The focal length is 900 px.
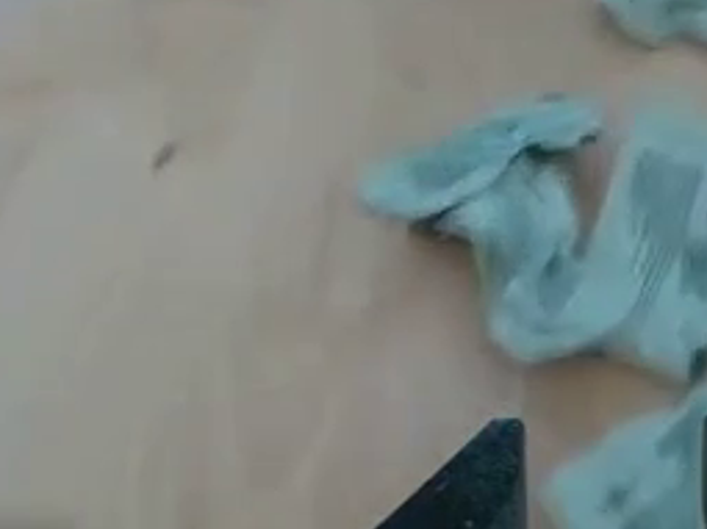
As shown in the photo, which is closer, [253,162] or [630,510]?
[630,510]

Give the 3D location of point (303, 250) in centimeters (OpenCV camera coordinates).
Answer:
(-1.0, -0.3, 20.7)

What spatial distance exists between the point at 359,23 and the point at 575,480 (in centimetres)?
14.8

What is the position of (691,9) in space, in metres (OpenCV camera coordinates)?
(0.089, -0.068, 0.227)

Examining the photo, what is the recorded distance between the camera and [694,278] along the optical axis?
6.89 inches

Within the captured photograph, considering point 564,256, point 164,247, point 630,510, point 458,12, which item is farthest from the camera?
point 458,12

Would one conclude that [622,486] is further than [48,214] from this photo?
No

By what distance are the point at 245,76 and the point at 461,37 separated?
0.058m

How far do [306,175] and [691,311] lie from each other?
98mm

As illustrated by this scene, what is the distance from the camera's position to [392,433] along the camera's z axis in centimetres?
17.4

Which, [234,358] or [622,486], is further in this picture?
[234,358]

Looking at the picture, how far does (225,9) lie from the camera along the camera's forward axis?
0.268 m

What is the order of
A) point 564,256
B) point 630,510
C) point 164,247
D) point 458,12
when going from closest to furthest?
point 630,510 < point 564,256 < point 164,247 < point 458,12

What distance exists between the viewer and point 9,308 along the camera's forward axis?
0.213 m

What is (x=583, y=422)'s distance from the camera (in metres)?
0.167

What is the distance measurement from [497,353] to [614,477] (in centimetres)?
3.7

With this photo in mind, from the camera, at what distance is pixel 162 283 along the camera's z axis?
0.685 feet

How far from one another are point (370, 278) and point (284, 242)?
23 mm

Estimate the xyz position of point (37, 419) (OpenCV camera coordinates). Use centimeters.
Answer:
(-6.2, 3.1, 19.3)

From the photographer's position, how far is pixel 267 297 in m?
0.201

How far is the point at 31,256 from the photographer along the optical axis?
221mm

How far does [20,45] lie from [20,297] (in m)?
0.092

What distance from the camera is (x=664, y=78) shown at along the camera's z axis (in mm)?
217
